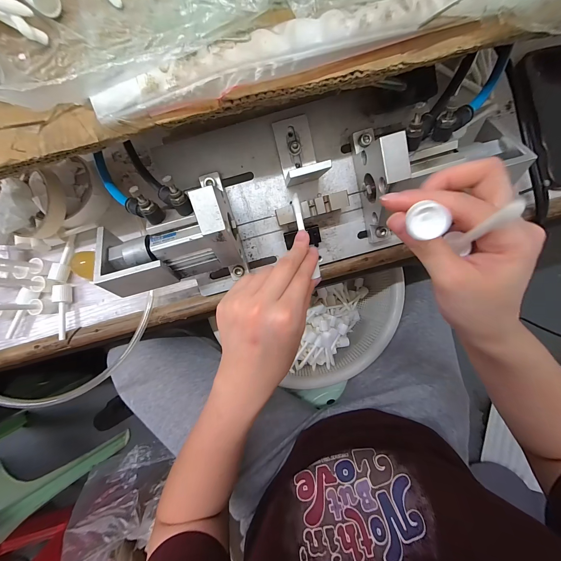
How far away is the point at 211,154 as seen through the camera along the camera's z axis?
0.848 ft

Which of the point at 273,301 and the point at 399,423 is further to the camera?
the point at 399,423

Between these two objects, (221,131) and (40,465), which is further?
(40,465)

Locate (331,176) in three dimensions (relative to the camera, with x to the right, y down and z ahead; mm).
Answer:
(54, -108, 267)

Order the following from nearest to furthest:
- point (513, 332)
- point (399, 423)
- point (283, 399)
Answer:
point (513, 332)
point (399, 423)
point (283, 399)

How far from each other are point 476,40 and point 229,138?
20.3cm

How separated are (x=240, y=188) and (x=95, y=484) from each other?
0.76 meters

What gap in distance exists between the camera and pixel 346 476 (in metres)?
0.27

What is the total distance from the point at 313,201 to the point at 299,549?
305mm

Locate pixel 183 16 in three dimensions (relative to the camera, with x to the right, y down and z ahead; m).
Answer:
(-0.069, -0.188, 0.182)

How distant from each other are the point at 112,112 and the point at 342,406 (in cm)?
43.6

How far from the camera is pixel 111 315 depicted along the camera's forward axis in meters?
0.31

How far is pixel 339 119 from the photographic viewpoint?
10.02 inches

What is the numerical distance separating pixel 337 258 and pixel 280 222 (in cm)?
8.2

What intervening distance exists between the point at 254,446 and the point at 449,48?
0.47 metres

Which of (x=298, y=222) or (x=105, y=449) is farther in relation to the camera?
(x=105, y=449)

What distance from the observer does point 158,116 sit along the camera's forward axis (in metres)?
0.18

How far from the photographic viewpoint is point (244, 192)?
268mm

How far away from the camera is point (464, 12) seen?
162mm

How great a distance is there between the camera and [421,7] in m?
0.16

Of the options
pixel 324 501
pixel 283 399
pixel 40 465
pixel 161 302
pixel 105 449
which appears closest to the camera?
pixel 324 501

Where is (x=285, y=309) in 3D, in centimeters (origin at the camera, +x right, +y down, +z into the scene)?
(0.3, 2.1, 18.4)

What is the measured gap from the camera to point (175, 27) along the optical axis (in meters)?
0.18
